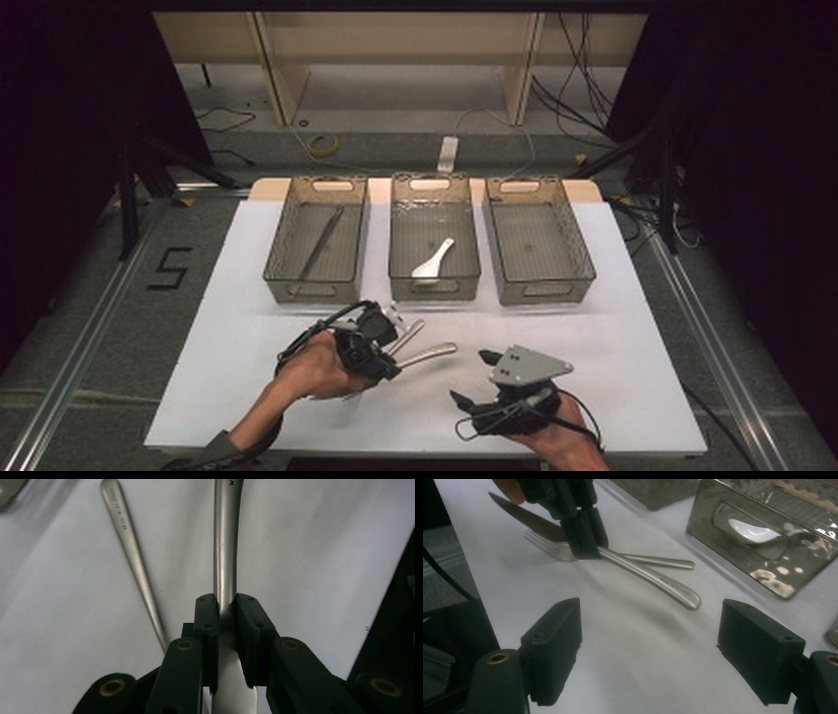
What distance separates the table knife @ (226, 553) from the point at (148, 559)? Roughly is fine.

Roughly 7 centimeters.

Could you figure out which of the point at (257, 616) and the point at (148, 559) is farther away?

I think the point at (148, 559).

State how much farther from the camera the point at (78, 673) is than the table knife @ (226, 553). Roughly is fine.

About 4 centimeters.

how far apart the point at (257, 616) and the point at (397, 505)
Roughly is fine.

That's roughly 18 centimeters.

The point at (68, 498) and the point at (397, 505): which one is nearer to the camera?

The closer one is the point at (68, 498).

How far is it from the point at (142, 531) over to the point at (78, 673)? Roughly is fine.

Around 10 centimeters.

